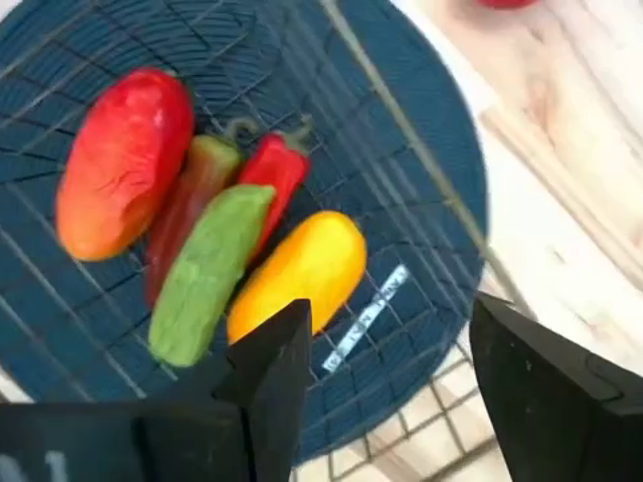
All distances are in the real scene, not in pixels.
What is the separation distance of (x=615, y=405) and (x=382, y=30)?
0.900ft

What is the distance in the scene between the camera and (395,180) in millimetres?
294

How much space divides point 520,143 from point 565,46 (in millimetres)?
70

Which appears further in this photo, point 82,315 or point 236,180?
point 82,315

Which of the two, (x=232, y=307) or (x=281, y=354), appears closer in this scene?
(x=281, y=354)

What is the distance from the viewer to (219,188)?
260 millimetres

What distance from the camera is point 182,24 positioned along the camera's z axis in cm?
27.9

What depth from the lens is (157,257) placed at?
261 millimetres

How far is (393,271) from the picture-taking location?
0.307 m

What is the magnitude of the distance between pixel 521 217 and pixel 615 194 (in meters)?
0.071

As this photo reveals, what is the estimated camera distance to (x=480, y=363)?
0.318 feet

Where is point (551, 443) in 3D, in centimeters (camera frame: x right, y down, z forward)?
(3.8, 3.4, 6.8)

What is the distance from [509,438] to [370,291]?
0.227 meters

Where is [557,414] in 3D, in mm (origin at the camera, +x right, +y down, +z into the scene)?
(38, 28, 66)

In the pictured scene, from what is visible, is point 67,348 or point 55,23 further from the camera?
point 67,348

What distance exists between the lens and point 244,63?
0.929 ft

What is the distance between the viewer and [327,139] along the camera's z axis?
0.291 meters

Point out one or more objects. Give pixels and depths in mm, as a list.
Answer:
- red-orange pepper (121, 159): 236 mm
